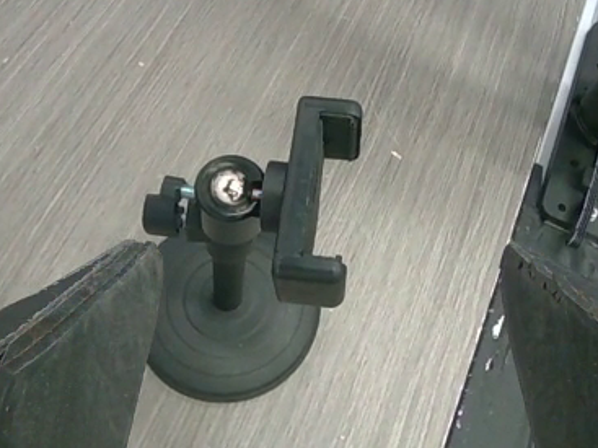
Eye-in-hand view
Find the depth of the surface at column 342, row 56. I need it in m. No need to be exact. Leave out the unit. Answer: 0.48
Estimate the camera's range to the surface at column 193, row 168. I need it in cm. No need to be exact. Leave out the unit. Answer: 43
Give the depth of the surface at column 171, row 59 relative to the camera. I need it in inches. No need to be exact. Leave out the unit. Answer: 18
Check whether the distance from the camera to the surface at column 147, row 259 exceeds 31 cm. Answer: no
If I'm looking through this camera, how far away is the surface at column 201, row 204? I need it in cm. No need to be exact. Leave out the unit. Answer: 24
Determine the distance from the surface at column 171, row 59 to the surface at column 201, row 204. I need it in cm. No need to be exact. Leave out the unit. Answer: 26
